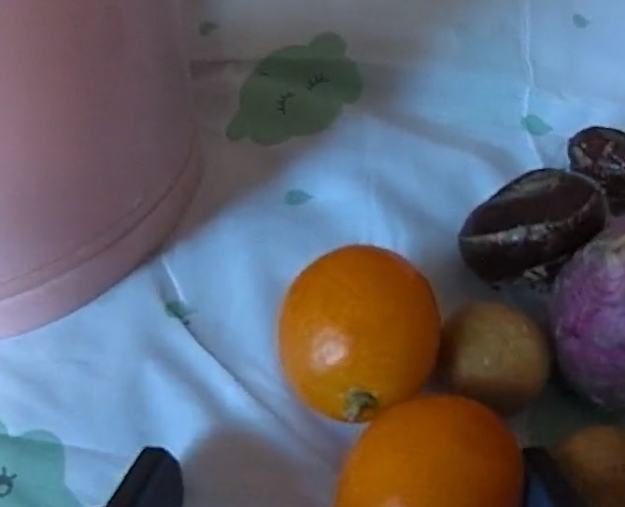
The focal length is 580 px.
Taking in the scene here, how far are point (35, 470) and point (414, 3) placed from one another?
22.4cm

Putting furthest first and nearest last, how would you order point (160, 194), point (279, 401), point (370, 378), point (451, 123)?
1. point (451, 123)
2. point (160, 194)
3. point (279, 401)
4. point (370, 378)

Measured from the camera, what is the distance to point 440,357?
12.8 centimetres

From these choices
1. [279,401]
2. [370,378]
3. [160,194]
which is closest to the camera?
[370,378]

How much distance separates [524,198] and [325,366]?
7.4 centimetres

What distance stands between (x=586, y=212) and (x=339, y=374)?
0.077 metres

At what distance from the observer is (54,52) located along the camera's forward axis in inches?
4.61

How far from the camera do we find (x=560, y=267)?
0.138 m

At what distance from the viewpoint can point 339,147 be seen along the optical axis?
0.201 m

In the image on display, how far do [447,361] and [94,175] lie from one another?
9.9 centimetres

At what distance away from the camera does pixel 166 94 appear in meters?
0.160

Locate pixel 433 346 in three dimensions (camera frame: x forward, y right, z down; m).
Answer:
(0.117, 0.026, 0.020)

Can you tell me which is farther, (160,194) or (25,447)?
(160,194)

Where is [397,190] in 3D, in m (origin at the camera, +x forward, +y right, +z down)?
(0.187, 0.028, -0.021)

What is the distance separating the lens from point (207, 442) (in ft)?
0.407

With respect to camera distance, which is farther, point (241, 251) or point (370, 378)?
point (241, 251)

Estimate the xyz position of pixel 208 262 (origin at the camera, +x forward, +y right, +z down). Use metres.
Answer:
(0.165, -0.030, 0.002)

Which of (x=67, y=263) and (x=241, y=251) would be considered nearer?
(x=67, y=263)

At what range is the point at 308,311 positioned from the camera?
0.381 feet

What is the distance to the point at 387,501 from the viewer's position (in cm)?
8.9

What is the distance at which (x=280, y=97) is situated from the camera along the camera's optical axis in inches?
8.61

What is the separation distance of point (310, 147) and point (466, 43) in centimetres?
9.0

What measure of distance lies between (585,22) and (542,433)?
0.655 feet
